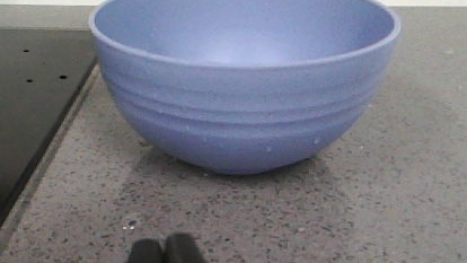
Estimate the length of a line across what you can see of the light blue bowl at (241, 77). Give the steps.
Physical size ≈ 12.5 cm
Edge pixels: (103, 76), (382, 76)
Size in pixels = 382 - 103 = 279 px
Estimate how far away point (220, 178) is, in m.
0.278
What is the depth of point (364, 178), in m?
0.274
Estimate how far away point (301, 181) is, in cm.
27.4
